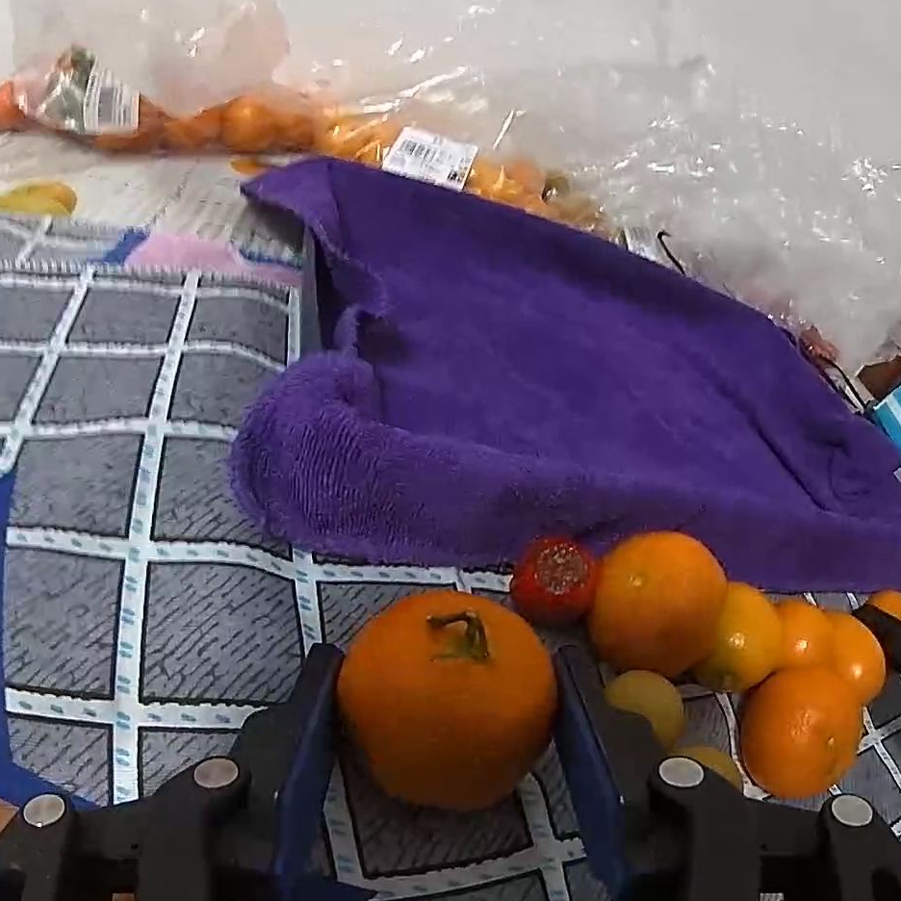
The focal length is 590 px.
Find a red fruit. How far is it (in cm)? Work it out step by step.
Location: (554, 578)
Endpoints: (515, 569), (594, 595)
Size in the image = sqrt((594 - 515)**2 + (595 - 569)**2) = 83 px
Real size ~ 2.2 cm
Distance = focal length * real size / size in the image = 590 * 2.2 / 83 = 15.6 cm
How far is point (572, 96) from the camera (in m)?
0.342
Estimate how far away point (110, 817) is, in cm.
6.6
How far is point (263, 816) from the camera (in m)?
0.069
